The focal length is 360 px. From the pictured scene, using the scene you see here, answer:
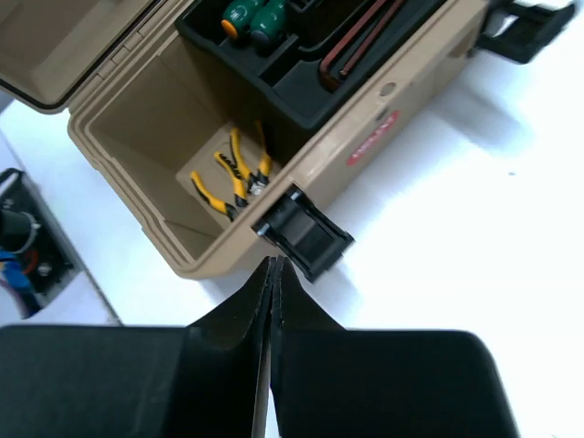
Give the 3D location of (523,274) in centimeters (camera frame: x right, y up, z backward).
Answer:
(24.5, -5.9, -37.8)

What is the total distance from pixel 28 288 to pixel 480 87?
2.286 feet

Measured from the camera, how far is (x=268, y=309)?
0.093 meters

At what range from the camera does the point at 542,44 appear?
0.287 meters

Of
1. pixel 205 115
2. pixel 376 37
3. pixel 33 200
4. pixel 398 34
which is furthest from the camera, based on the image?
pixel 33 200

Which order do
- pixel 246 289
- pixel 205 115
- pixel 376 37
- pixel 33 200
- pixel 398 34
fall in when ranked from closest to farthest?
pixel 246 289 < pixel 398 34 < pixel 376 37 < pixel 205 115 < pixel 33 200

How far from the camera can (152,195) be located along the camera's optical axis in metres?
0.350

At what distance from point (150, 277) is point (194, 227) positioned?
6.87 inches

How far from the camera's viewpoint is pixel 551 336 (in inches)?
14.09

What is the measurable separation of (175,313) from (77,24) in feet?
1.123

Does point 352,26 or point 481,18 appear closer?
point 481,18

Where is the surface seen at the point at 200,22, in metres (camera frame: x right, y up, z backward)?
(-0.092, 0.199, -0.367)

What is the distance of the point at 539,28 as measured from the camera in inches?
11.50

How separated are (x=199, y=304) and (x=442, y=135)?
37.2 centimetres

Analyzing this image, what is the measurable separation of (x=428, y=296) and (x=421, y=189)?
0.124 meters

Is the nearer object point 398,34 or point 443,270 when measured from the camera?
point 398,34

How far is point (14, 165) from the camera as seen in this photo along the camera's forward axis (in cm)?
63.0

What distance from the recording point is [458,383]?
1.20 inches

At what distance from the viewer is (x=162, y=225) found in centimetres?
31.7

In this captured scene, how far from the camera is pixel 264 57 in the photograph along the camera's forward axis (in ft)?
1.184

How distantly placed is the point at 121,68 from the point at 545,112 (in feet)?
1.532

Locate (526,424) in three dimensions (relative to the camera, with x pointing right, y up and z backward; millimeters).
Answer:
(228, -201, -345)

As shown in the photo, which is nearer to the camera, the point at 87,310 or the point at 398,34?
the point at 398,34
